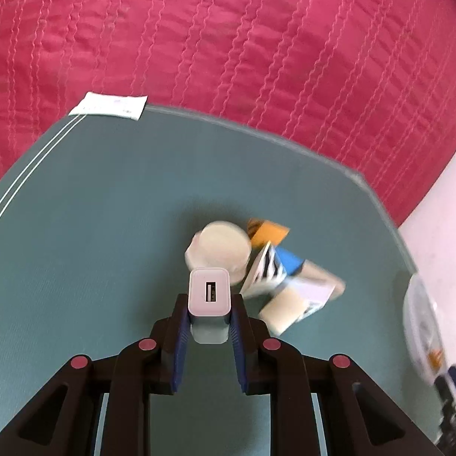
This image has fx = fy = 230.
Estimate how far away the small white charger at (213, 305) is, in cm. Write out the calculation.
Physical span ≈ 1.9 cm
Edges: (188, 305), (230, 305)
Span in pixels = 230 - 188 = 42 px
Depth = focal length * physical span / span in pixels = 230 * 1.9 / 42 = 10.4 cm
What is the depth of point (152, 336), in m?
0.083
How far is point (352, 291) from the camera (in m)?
0.261
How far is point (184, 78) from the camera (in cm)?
42.4
